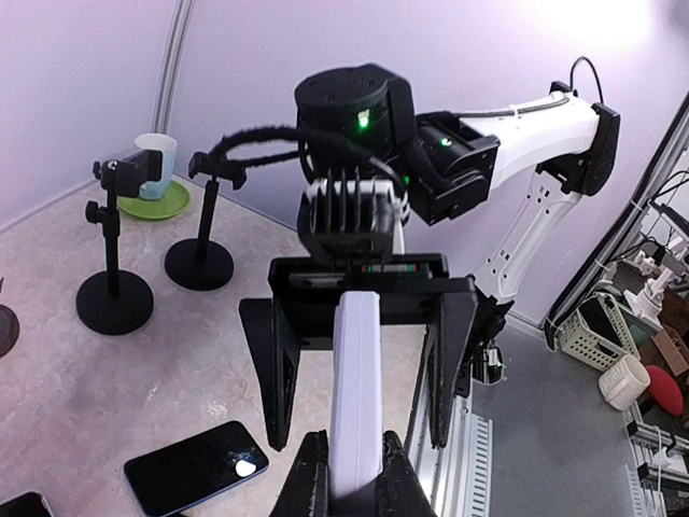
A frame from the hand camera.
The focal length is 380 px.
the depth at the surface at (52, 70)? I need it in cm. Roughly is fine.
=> 44 cm
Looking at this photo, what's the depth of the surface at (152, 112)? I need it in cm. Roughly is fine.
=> 76 cm
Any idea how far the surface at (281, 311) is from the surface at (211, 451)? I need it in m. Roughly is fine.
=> 0.25 m
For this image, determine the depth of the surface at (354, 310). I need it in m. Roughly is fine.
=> 0.11 m
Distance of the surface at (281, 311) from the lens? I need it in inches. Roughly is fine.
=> 8 in
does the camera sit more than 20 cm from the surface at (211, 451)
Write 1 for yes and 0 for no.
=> 1
